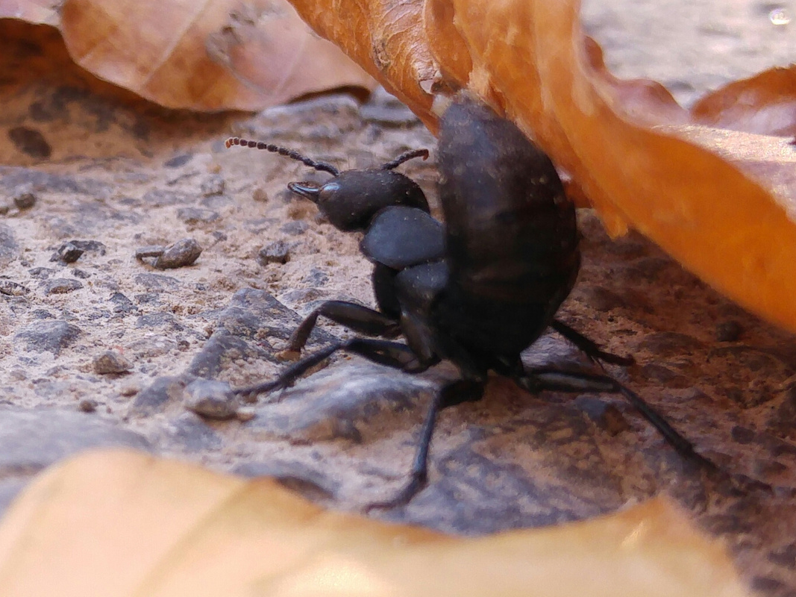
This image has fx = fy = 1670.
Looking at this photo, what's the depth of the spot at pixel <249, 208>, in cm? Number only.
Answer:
11
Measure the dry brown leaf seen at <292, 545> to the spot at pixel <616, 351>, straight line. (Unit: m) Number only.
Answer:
0.03
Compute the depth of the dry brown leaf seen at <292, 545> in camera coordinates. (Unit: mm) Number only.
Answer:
75
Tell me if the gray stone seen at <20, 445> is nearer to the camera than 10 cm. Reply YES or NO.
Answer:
YES
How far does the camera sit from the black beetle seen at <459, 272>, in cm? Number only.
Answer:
9
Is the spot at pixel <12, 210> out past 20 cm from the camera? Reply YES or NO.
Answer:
NO
